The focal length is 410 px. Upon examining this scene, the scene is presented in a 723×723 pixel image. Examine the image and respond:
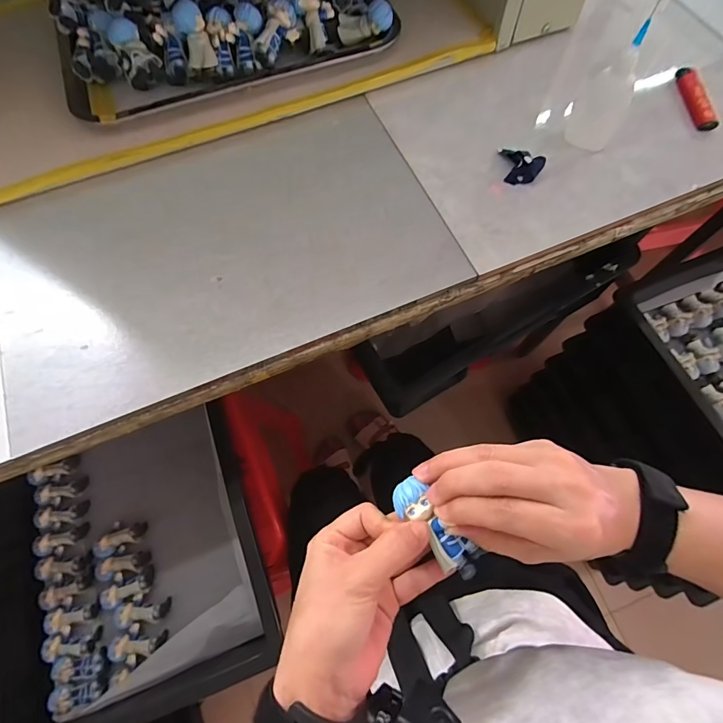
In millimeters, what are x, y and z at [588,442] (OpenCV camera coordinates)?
(414, 147, 750)

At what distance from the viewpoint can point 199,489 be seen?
590 millimetres

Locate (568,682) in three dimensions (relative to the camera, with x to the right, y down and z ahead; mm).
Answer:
(121, 187, 240)

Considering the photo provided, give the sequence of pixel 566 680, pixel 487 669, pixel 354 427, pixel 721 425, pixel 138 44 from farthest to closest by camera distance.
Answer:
pixel 354 427
pixel 721 425
pixel 138 44
pixel 487 669
pixel 566 680

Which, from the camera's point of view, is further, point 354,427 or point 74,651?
point 354,427

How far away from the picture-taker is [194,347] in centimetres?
34.4

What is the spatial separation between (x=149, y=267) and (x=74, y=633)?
1.501 feet

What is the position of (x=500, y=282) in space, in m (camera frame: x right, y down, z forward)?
(0.125, -0.071, 0.369)

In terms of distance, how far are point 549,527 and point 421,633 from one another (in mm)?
266

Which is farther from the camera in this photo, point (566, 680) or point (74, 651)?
point (74, 651)

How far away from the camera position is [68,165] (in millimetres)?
408

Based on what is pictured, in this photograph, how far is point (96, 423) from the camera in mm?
322

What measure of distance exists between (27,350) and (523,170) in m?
0.465

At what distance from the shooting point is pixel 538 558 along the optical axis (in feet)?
0.782

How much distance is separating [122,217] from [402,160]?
0.910ft

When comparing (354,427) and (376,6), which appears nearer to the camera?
(376,6)

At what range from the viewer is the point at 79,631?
19.59 inches

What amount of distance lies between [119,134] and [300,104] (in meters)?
0.185

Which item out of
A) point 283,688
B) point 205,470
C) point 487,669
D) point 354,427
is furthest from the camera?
point 354,427

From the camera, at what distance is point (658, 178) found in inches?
15.34

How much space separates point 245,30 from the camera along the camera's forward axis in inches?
16.01

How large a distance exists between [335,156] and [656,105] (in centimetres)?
32.7

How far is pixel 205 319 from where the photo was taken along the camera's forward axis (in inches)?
13.95
